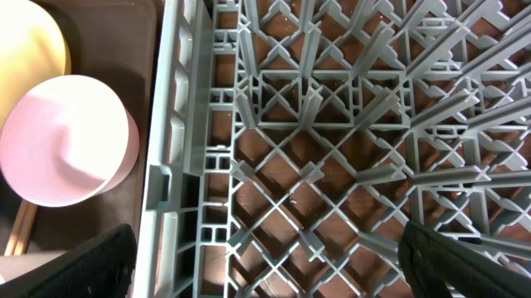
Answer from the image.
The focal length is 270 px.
[request] If we cropped this photo down to only its right half, would the part of the bowl at pixel column 69, row 136 still be in it? Answer in JSON.
[reply] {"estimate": "no"}
[request] If the bowl at pixel column 69, row 136 must end up exactly halfway across the photo, which way does it travel, left or right? Answer in JSON.
[reply] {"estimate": "right"}
[request] Swinging the camera to the left, is the brown tray at pixel column 108, row 26 lost from view earlier or later than the middle of the current shot? Answer in JSON.
[reply] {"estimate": "later"}
